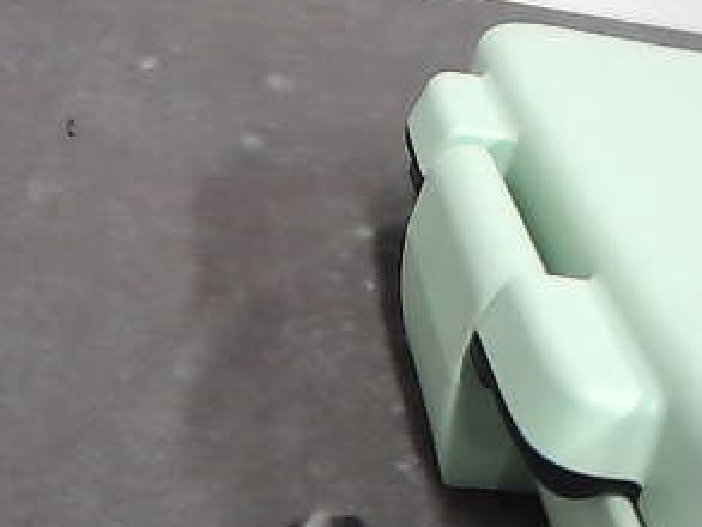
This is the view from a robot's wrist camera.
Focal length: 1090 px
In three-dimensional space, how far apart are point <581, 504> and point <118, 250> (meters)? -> Just about 0.194 m.
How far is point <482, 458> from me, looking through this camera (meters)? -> I'd say 0.295 m.
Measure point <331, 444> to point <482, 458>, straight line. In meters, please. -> Approximately 0.046 m.
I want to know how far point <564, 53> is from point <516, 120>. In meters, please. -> That's roughly 0.053 m.
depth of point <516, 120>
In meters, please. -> Estimated at 0.337 m.
